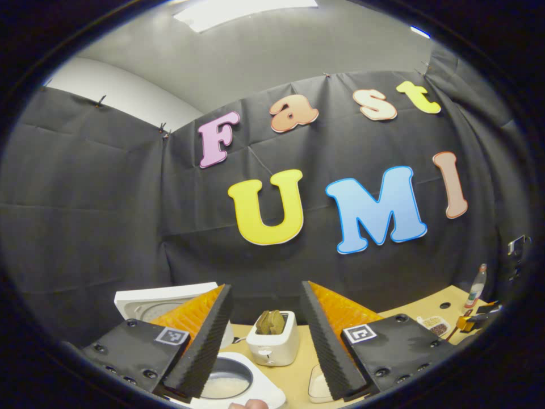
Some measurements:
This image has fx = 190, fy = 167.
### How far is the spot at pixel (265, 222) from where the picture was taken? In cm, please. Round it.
About 79 cm from the camera.

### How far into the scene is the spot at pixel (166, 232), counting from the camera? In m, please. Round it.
It's roughly 0.92 m from the lens.

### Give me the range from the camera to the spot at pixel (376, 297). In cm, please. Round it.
Maybe 59 cm.

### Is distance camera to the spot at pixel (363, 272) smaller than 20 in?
No.

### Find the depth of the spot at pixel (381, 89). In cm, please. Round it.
The spot at pixel (381, 89) sits about 63 cm away.

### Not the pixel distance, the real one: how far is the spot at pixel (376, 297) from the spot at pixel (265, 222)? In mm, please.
About 633 mm apart.

